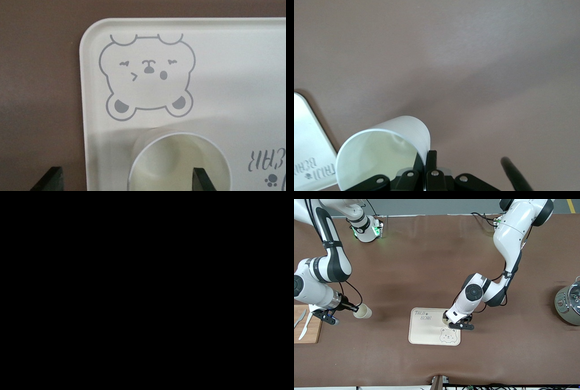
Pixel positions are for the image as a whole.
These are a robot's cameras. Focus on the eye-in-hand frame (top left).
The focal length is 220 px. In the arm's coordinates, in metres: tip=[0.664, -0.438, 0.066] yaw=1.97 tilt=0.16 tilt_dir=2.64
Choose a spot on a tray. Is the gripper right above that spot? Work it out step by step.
Tray: at (276, 87)
Where the gripper would land: (123, 156)
Offset right in the picture ≈ 0.179 m
Offset up in the picture ≈ 0.070 m
Picture right, in the arm's axes = (cos(yaw), sin(yaw)) = (cos(1.97), sin(1.97)) = (-0.389, 0.921)
Picture up, in the arm's axes = (-sin(yaw), cos(yaw)) = (-0.921, -0.389)
Move = offset right × picture right + offset up × picture up = 0.179 × (-0.389, 0.921) + 0.070 × (-0.921, -0.389) = (-0.134, 0.138) m
Target = tip + move = (0.664, -0.438) + (-0.134, 0.138) = (0.530, -0.300) m
Distance to move = √((-0.134)² + 0.138²) = 0.192 m
Lined up (within 0.02 m)? 0.192 ≥ 0.02, so no
